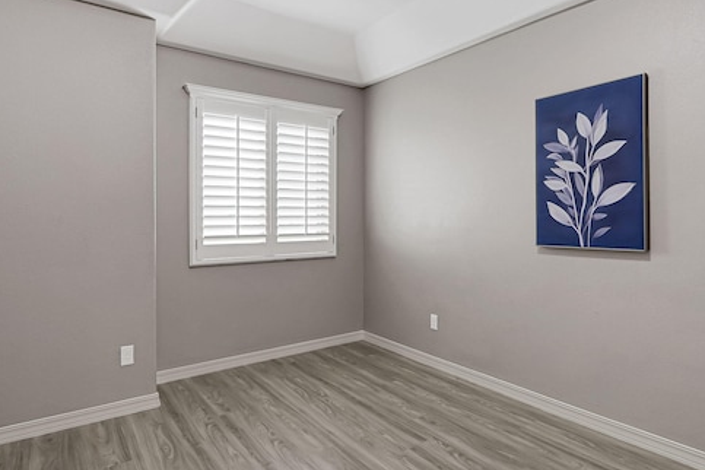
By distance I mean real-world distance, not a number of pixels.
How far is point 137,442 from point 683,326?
2.94 meters

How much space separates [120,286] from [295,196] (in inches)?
63.8

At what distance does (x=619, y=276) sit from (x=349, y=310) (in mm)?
2513

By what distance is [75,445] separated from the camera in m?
2.56

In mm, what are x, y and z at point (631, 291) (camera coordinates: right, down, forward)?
(1530, 305, 2507)

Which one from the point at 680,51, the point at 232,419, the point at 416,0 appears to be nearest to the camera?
the point at 680,51

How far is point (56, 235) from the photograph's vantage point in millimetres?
2677

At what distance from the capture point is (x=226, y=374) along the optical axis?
144 inches

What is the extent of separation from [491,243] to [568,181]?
0.73 meters

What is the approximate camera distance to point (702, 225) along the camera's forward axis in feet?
7.25

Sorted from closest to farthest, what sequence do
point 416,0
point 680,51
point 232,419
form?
point 680,51 → point 232,419 → point 416,0

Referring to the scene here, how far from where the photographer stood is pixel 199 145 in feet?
11.5

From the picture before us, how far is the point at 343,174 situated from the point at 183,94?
1598 millimetres

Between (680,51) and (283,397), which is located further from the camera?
(283,397)

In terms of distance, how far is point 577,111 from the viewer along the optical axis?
8.68 ft

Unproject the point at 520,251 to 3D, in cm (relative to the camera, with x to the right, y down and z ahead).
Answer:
(113, 11, 307)

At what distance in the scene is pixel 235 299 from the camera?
3814 millimetres

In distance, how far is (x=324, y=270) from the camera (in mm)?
4296

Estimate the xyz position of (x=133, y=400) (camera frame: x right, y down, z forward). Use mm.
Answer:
(-1390, 1047, 2971)

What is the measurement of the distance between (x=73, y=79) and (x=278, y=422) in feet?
7.83

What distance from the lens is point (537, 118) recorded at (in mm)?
2868

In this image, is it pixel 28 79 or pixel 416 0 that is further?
pixel 416 0

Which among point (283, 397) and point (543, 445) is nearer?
point (543, 445)
